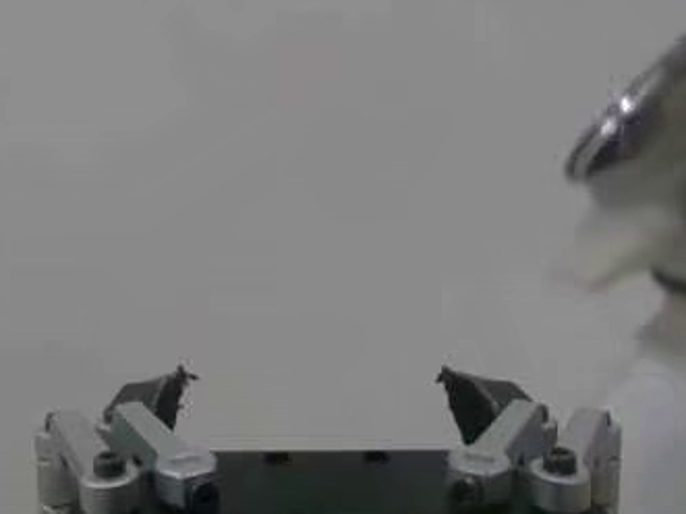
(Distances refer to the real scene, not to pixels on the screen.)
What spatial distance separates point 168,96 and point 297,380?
28.7 cm

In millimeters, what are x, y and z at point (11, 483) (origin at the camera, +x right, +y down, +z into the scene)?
(-317, 216, 630)

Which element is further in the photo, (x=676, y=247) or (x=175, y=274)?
(x=175, y=274)

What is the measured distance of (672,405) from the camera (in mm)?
554

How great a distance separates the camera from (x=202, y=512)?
152 mm

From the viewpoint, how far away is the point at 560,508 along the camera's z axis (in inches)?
6.17

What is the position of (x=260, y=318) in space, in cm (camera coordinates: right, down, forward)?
(-7.8, 5.6, 63.0)

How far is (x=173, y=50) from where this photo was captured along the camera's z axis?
60.3 centimetres

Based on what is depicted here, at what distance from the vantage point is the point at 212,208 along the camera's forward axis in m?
0.618

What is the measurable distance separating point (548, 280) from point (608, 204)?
0.326 metres

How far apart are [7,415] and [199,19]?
41.2cm

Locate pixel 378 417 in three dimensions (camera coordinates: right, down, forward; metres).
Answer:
(0.031, 0.148, 0.646)

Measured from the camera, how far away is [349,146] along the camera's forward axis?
0.619 m

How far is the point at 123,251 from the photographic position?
617 millimetres

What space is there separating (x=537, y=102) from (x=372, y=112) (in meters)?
0.149

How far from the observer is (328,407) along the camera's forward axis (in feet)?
2.104

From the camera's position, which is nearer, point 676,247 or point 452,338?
point 676,247

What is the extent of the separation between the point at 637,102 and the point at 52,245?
493 mm

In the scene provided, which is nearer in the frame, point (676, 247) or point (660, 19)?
point (676, 247)

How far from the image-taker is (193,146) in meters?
0.612

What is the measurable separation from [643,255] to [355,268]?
0.350m
